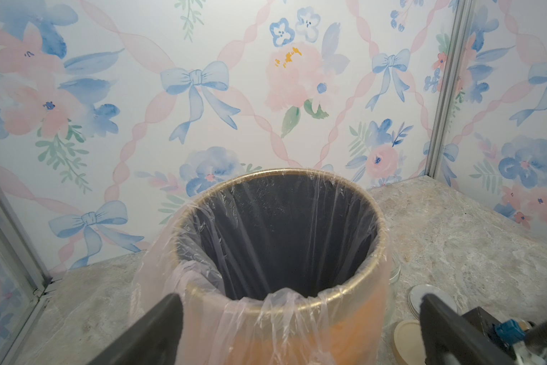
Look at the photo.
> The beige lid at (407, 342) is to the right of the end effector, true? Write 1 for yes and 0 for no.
1
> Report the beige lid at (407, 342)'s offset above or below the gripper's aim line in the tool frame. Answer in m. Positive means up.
-0.322
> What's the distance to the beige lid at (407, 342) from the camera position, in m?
0.386
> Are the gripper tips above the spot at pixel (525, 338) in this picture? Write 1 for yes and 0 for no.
1
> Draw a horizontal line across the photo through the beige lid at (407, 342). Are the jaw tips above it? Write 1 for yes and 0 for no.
1
